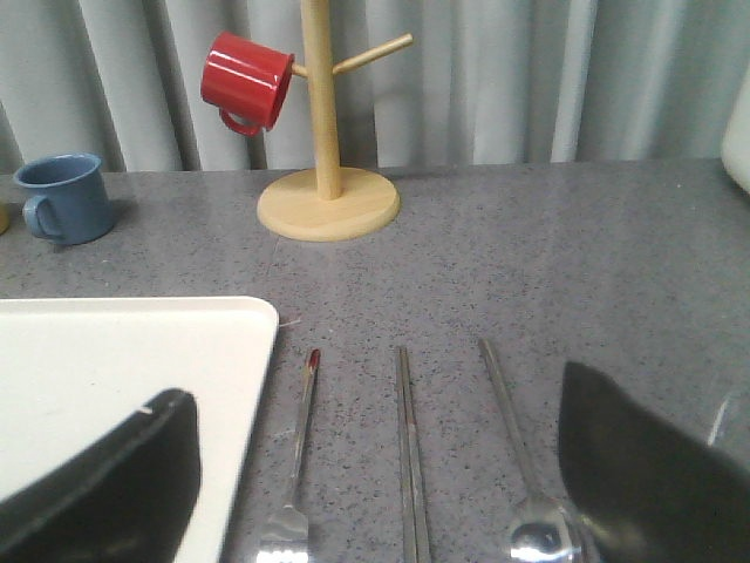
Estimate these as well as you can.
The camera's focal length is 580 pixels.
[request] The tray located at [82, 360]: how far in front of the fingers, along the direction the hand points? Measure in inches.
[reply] That'd be 10.5 in.
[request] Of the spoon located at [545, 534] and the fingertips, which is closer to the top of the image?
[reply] The fingertips are closer to the top edge than the spoon located at [545, 534].
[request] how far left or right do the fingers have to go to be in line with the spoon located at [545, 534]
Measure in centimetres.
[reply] It's 8.5 cm to the right.
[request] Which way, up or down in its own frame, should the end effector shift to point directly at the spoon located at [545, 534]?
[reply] It's down.
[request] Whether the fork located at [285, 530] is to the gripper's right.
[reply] No.
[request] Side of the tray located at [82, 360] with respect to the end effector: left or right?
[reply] Left, judging by the image.
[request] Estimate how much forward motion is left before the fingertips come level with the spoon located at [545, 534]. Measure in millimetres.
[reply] 134 mm ahead.
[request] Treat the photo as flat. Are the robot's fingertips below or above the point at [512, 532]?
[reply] In the photo, the robot's fingertips are above the point at [512, 532].
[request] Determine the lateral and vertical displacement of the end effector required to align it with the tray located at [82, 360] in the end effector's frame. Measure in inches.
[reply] Move the gripper 8.3 in to the left and 5.4 in down.
